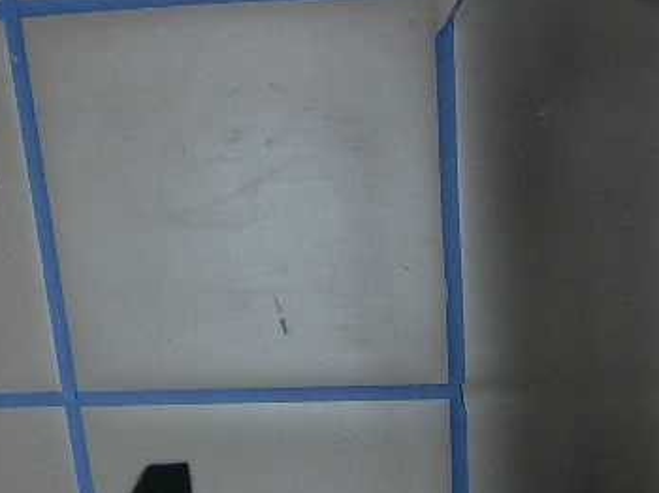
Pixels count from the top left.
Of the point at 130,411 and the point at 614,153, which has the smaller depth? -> The point at 614,153
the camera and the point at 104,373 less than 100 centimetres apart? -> Yes
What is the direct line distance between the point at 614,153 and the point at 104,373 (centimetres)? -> 33.2 centimetres
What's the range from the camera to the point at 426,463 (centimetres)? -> 54.4 centimetres
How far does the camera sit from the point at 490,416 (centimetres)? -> 52.8 centimetres
